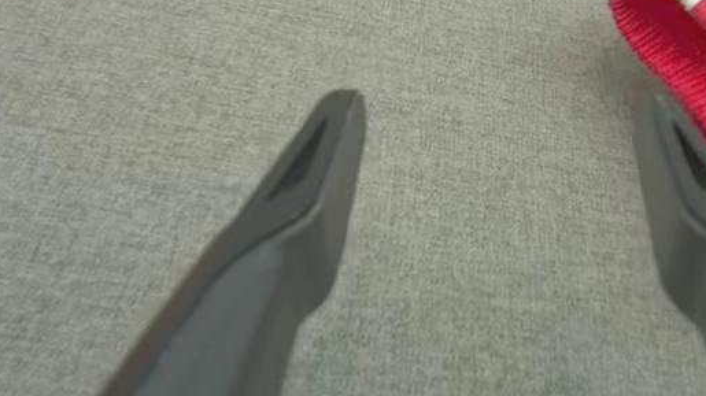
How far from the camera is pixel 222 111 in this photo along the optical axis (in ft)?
0.59

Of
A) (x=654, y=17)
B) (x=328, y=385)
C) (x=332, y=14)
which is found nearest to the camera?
(x=328, y=385)

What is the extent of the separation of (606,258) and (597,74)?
6.5 cm

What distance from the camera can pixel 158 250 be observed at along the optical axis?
0.522ft

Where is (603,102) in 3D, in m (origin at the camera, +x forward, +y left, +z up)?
(0.193, -0.076, 0.028)

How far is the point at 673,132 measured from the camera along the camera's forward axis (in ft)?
0.29

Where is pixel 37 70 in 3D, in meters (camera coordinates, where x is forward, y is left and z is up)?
(0.180, 0.078, 0.033)

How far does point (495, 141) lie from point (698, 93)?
5.6 cm

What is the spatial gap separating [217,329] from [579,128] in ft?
0.46

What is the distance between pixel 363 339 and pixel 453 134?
0.197ft

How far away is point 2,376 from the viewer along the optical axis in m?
0.14

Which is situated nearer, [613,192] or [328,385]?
[328,385]

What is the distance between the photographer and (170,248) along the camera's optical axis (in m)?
0.16

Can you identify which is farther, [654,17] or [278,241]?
[654,17]

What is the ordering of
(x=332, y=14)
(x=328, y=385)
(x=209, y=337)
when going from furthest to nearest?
(x=332, y=14) → (x=328, y=385) → (x=209, y=337)

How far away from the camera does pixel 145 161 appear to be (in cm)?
16.9

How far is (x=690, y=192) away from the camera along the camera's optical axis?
0.258ft

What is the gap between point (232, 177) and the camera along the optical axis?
17.0 centimetres

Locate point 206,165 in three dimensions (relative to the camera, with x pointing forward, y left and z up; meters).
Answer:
(0.171, 0.034, 0.009)

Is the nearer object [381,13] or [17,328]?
[17,328]

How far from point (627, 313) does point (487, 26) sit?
98 mm

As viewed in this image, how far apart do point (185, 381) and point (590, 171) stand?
0.452ft

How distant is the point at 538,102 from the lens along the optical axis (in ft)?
0.63
